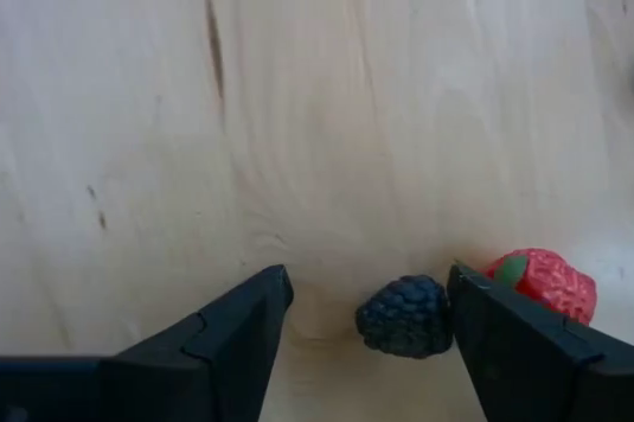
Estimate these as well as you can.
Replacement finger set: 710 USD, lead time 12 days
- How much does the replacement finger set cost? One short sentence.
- The replacement finger set costs 710 USD.
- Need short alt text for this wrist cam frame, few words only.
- Gripper over toy berries on wood
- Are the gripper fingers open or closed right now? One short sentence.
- The gripper fingers are open.
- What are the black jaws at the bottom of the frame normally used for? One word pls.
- Gripping
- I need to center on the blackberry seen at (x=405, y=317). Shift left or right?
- Right
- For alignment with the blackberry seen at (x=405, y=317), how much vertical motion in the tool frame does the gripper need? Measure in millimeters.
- Down by 7 mm
